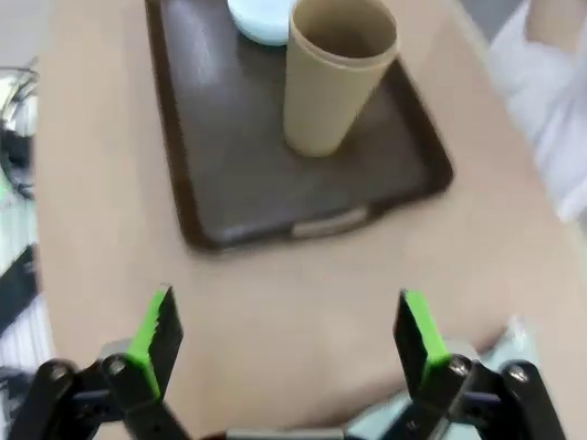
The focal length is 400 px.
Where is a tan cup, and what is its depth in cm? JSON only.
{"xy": [338, 64], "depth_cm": 26.8}
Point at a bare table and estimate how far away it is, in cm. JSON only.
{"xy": [257, 286], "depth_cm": 36.2}
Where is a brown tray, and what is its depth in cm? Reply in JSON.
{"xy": [223, 142], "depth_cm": 41.5}
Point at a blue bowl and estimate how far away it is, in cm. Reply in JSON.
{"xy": [269, 0], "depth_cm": 42.8}
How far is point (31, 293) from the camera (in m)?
0.457
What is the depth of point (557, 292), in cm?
37.9
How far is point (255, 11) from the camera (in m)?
0.420
